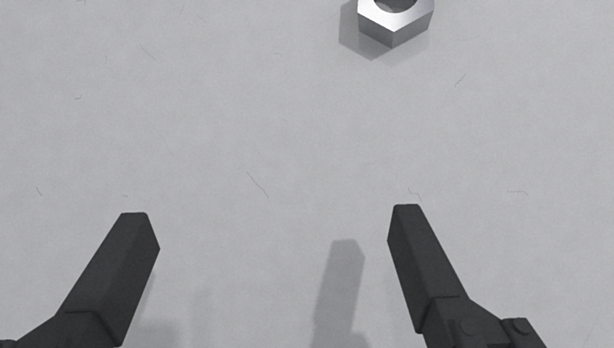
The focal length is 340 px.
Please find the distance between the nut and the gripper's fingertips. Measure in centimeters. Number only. 12.0
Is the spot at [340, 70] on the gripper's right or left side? right
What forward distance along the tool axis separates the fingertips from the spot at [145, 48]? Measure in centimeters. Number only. 13.3
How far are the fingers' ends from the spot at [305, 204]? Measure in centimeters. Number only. 5.6
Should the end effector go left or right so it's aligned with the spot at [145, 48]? left
